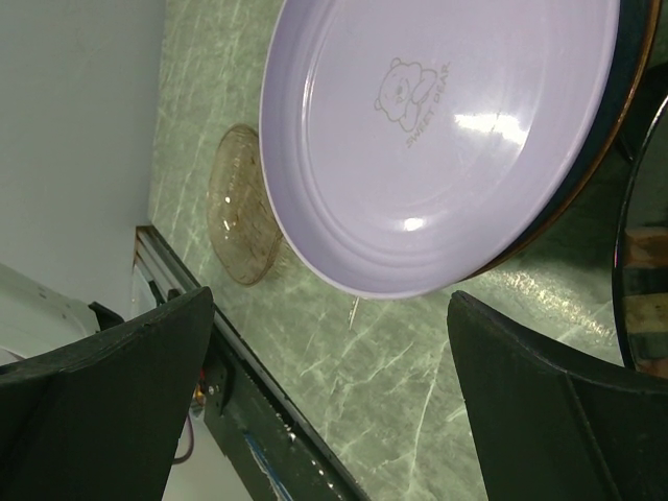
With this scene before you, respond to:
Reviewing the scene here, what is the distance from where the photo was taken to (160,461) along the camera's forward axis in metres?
0.11

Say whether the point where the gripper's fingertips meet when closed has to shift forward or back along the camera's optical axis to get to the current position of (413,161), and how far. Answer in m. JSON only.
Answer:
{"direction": "forward", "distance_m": 0.053}

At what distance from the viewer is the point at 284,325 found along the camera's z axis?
14.98 inches

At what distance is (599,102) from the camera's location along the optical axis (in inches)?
4.82

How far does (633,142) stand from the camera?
0.14m

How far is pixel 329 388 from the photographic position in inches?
13.16

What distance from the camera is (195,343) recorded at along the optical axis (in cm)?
13.4

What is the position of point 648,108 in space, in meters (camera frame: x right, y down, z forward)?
(0.100, -0.046, 0.132)

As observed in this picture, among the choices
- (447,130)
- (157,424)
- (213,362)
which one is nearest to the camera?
(157,424)

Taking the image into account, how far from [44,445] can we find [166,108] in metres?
0.62

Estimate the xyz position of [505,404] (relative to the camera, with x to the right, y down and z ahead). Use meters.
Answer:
(0.038, 0.037, 0.095)

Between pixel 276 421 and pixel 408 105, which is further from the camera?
pixel 276 421

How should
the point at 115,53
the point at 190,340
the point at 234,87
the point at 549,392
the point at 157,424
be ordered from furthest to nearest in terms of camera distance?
the point at 115,53 → the point at 234,87 → the point at 190,340 → the point at 157,424 → the point at 549,392

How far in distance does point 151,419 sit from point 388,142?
0.17 m

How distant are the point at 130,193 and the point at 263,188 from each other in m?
0.41

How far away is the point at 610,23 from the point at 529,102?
0.04m

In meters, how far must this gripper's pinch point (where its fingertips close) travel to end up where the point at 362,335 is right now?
0.16

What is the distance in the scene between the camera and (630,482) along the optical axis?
2.29 inches

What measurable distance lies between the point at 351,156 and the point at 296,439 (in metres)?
0.27

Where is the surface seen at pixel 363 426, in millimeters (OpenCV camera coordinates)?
(16, 133, 305)

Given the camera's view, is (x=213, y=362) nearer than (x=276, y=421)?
No

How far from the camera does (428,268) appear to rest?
18.7 centimetres

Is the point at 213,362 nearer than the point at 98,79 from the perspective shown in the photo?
Yes

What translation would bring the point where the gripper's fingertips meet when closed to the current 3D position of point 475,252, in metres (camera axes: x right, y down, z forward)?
(0.059, -0.017, 0.014)

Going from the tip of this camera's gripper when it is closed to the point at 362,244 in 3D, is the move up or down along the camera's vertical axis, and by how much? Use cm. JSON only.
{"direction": "up", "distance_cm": 2.0}

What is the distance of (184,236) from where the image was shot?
0.56 meters

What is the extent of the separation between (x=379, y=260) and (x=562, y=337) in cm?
9.5
